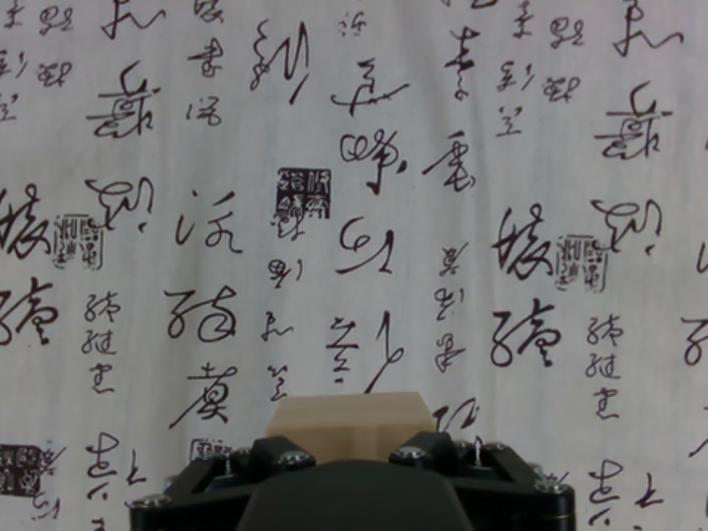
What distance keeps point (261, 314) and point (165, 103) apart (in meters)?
0.132

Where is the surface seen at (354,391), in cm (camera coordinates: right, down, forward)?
(0.0, 7.2, 37.7)

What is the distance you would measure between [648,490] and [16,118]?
0.414m

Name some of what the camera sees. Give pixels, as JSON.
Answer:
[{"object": "block", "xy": [344, 429]}]

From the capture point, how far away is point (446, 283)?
0.375m

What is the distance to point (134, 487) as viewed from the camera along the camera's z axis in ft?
1.241

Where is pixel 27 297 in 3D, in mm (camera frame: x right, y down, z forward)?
(-186, 18, 382)

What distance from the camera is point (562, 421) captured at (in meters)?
0.374

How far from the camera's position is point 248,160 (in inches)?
15.02

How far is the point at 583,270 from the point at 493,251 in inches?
2.03

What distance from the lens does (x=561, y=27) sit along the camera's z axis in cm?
37.7

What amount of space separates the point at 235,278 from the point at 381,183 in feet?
0.326

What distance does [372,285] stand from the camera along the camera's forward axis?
0.378m

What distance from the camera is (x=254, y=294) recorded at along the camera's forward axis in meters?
0.380

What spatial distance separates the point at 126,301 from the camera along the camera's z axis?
0.381m
